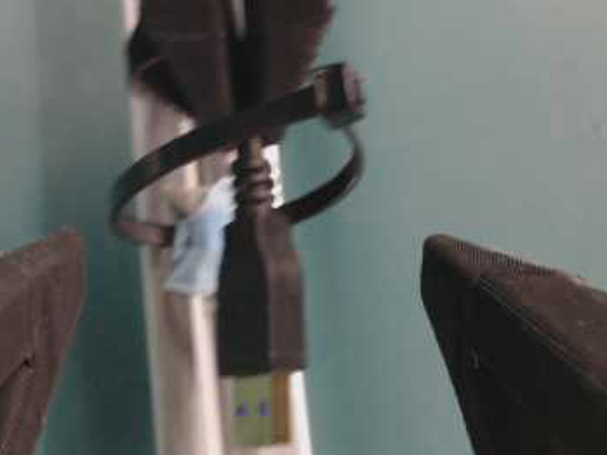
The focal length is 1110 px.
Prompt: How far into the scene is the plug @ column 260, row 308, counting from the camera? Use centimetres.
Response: Depth: 18.3 cm.

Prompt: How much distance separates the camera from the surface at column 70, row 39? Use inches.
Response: Somewhere near 10.1 in.

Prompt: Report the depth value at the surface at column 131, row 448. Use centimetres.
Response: About 23.3 cm.

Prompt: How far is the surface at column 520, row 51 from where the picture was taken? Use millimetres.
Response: 268 mm, roughly.

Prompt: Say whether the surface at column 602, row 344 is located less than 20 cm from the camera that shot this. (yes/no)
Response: Yes

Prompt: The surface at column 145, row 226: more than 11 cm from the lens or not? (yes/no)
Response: Yes

